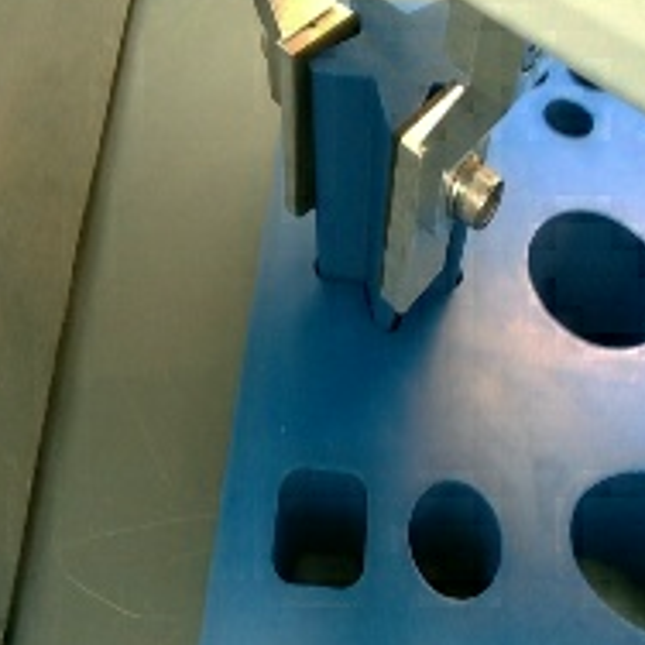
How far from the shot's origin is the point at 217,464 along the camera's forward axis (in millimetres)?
197

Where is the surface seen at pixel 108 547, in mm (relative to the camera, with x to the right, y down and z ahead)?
(-74, 58, 184)

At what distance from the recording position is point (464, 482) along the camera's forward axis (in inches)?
5.33

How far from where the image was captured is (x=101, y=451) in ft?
0.660

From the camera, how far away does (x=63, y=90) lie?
0.261 m

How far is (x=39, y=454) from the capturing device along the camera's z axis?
0.201 meters

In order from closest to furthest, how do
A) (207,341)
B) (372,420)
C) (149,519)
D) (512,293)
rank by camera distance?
(372,420)
(512,293)
(149,519)
(207,341)

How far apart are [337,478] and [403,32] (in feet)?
0.282

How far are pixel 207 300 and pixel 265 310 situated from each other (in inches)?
2.98

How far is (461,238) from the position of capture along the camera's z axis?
146 mm

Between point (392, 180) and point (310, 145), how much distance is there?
0.090 ft

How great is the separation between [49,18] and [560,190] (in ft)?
0.816

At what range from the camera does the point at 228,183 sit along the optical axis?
265 millimetres

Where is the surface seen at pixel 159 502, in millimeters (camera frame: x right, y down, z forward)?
(-58, 48, 191)

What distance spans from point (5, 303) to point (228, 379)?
0.282 ft

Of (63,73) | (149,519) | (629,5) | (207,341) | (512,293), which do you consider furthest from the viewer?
(63,73)

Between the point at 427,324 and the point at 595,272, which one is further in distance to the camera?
the point at 595,272

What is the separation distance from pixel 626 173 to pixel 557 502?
0.101 m

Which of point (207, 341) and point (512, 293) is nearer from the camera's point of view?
point (512, 293)

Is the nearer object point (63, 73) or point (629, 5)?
point (629, 5)

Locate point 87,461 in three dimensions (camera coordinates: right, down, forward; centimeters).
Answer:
(-8.8, 3.9, 19.9)

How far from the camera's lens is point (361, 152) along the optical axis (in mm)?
135

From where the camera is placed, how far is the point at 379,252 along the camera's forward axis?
14.1 centimetres
